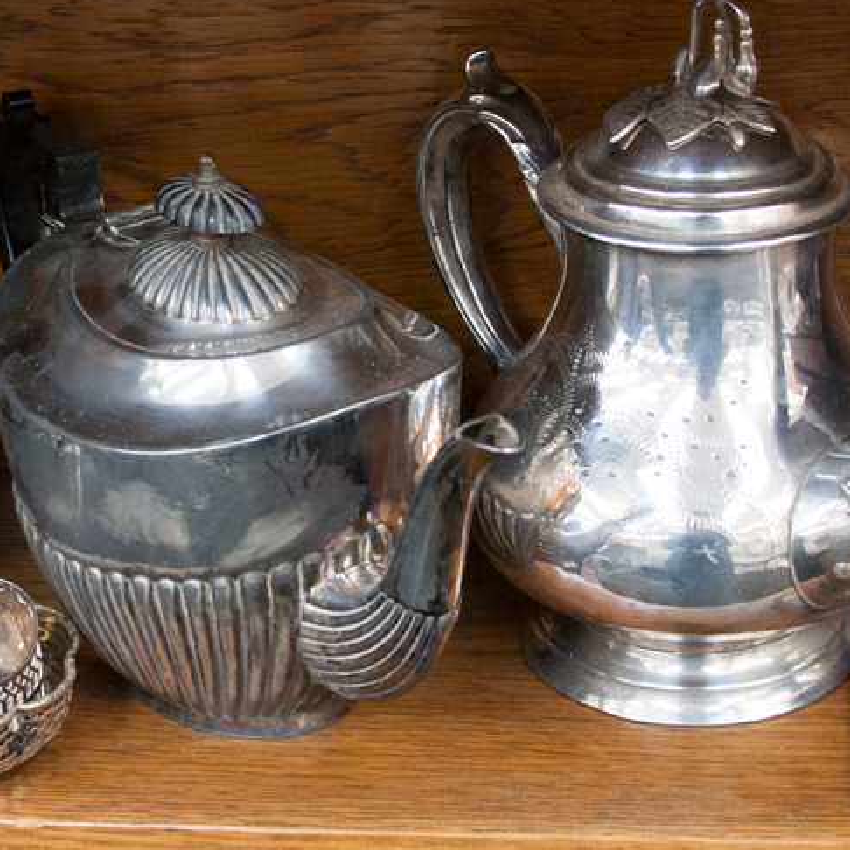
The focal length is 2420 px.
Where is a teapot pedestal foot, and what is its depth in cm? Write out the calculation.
Location: (691, 668)
Opposite edges: (530, 665), (849, 672)
Size in the image = sqrt((849 - 530)^2 + (672 - 665)^2) = 319 px
True size ≈ 10.0 cm
Distance from the camera = focal length * true size / size in the image = 2420 * 10.0 / 319 = 75.9 cm
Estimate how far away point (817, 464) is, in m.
0.70
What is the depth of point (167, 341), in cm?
68.2
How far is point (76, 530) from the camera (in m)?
0.69
